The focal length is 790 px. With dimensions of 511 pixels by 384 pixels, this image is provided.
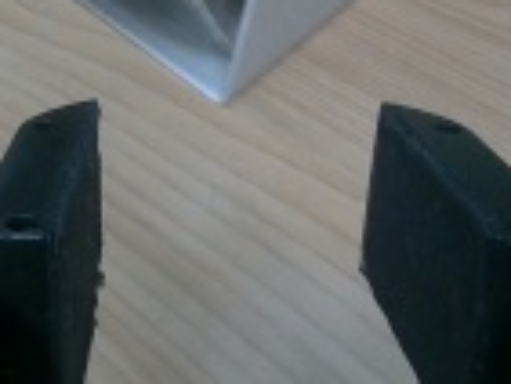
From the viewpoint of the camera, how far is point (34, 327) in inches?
2.91

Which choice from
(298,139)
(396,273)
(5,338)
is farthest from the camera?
(298,139)

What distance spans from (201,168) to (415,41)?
0.266 ft

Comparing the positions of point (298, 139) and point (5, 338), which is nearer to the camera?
point (5, 338)

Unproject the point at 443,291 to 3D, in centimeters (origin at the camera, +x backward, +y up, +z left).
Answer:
(-8.6, -1.0, -1.9)

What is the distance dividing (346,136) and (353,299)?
4.9 centimetres

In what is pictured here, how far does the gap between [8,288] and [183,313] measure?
116 millimetres

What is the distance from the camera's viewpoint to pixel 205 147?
0.214 metres

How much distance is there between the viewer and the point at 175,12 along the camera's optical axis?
0.236 metres

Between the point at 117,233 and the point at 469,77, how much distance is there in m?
0.113

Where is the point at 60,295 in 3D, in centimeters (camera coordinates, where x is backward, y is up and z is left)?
(-7.4, -1.0, 1.9)

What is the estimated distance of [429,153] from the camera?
0.090 m

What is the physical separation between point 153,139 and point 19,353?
0.142 m

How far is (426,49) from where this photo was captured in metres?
0.242

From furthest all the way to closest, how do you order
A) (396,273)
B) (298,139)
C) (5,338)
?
1. (298,139)
2. (396,273)
3. (5,338)

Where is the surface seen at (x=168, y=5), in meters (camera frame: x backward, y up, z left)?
(-0.238, 0.058, 0.027)

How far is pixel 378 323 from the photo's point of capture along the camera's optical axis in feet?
0.624

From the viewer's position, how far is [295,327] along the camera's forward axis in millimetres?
188

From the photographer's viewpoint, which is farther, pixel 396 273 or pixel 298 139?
pixel 298 139

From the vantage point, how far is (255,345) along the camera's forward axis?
18.4 centimetres

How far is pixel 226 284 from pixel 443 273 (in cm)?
11.1

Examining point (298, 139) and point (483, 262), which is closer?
point (483, 262)

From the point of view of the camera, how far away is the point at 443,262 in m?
0.085
